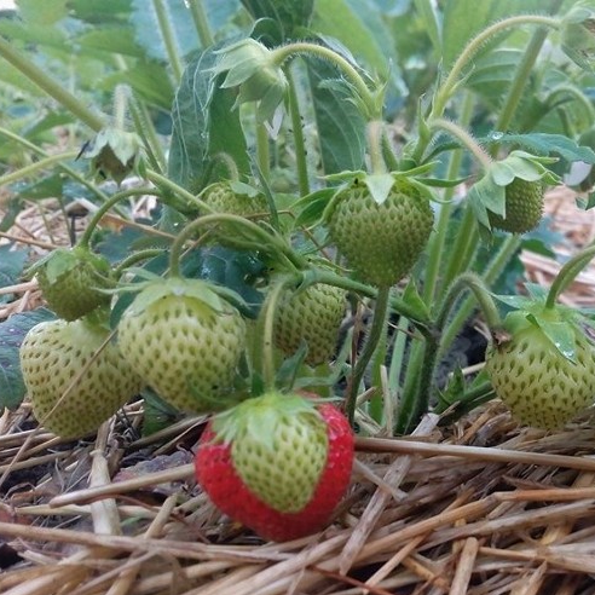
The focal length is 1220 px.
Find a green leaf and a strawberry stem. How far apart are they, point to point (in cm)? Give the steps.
Green leaf: pixel (203, 125), depth ≈ 28.6 cm
Strawberry stem: pixel (368, 348), depth ≈ 27.5 cm
Difference across the image ≈ 6.6 cm
Depth difference = 28.6 − 27.5 = 1.1 cm
Total distance = √(difference across the image² + depth difference²) = √(6.6² + 1.1²) = 6.7 cm
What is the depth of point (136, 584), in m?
0.257
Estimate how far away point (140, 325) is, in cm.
24.6
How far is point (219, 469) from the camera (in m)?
0.248
